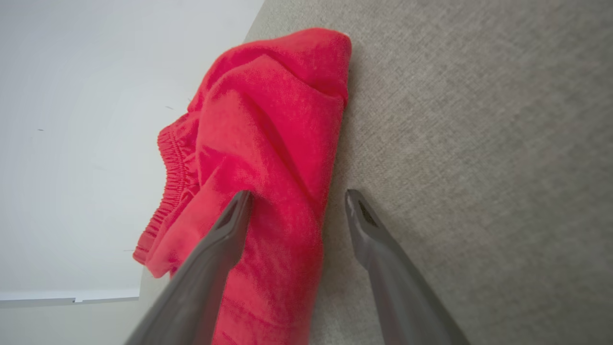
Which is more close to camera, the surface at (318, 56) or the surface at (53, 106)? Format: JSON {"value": "surface at (318, 56)"}
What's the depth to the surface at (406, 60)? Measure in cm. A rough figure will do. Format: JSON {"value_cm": 10}
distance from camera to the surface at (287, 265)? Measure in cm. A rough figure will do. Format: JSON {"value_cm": 11}
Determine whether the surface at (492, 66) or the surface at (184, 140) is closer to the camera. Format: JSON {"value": "surface at (492, 66)"}
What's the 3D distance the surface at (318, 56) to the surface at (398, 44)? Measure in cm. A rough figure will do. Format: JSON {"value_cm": 4}
